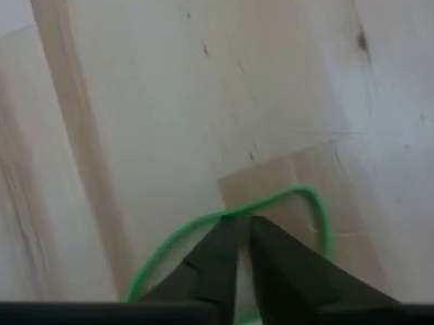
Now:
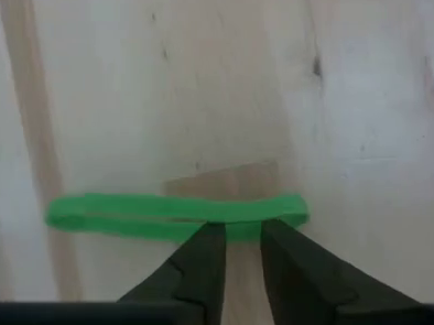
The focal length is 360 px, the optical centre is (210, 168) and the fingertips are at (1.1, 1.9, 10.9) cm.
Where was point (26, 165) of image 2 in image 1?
[77, 181]
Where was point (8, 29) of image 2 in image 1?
[49, 46]
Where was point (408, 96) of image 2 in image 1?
out of view
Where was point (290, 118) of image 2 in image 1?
[341, 96]
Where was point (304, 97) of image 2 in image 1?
[353, 72]
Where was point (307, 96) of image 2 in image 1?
[356, 70]
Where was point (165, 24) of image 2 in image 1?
[201, 22]
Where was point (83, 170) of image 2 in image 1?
[131, 177]
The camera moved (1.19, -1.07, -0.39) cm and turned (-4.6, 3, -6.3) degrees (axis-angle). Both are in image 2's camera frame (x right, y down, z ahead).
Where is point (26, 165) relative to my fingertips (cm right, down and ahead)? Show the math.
In image 1: (77, 181)
Lens distortion: small
Without the rotation = (77, 181) rotated by (4.6, -3, 6.3) degrees = (56, 136)
Disparity in x = 56 − 26 = 30 px
Pixels from centre = 56 − 210 = -154 px
Depth = (focal length × move right − pixels from centre × move ahead) ÷ disparity = (360 × 1.19 − (-154) × (-0.39)) ÷ 30 = (428.4 − 60.06) ÷ 30 = 368.34 ÷ 30 = 12.3 cm
Right of the camera = (x − centre x) × depth ÷ focal length = (26 − 210) × 12.3 ÷ 360 = -6.3 cm
Down from the camera = (y − centre y) × depth ÷ focal length = (165 − 168) × 12.3 ÷ 360 = -0.1 cm
Offset = (right, down, depth) − fingertips = (-6.3, -0.1, 12.3) − (1.1, 1.9, 10.9) = (-7.4, -2.0, 1.4) cm
If I closed now, would that point be between the fingertips? no
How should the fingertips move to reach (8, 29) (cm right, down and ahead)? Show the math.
In image 1: (49, 46)
Lens distortion: small
Without the rotation = (49, 46) rotated by (4.6, -3, 6.3) degrees = (37, -10)
Disparity in y = -10 − 29 = -39 px
Pixels from centre = -10 − 168 = -178 px
Depth = (focal length × move down − pixels from centre × move ahead) ÷ disparity = (360 × (-1.07) − (-178) × (-0.39)) ÷ (-39) = (-385.2 − 69.42) ÷ (-39) = -454.62 ÷ (-39) = 11.7 cm
Right of the camera = (x − centre x) × depth ÷ focal length = (8 − 210) × 11.7 ÷ 360 = -6.6 cm
Down from the camera = (y − centre y) × depth ÷ focal length = (29 − 168) × 11.7 ÷ 360 = -4.5 cm
Offset = (right, down, depth) − fingertips = (-6.6, -4.5, 11.7) − (1.1, 1.9, 10.9) = (-7.7, -6.4, 0.8) cm
If I closed now, would that point be between the fingertips? no
